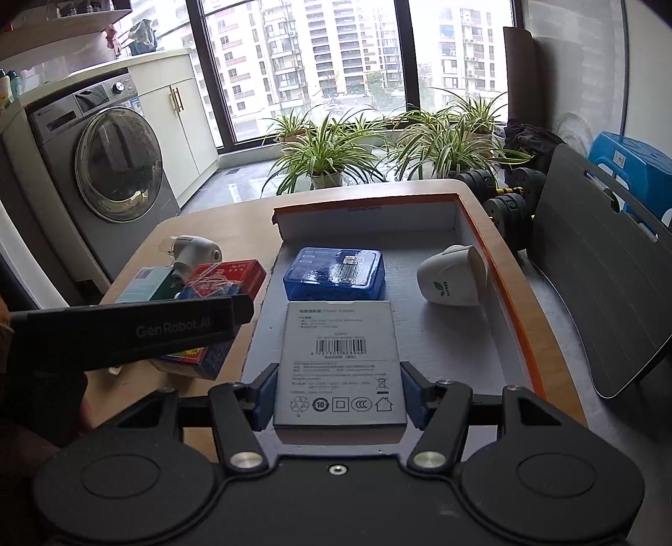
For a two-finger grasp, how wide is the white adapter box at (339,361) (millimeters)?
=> Looks like 49 millimeters.
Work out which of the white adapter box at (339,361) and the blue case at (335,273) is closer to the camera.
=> Looks like the white adapter box.
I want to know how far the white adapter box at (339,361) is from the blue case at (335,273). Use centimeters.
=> Around 16.0 centimeters, point to point.
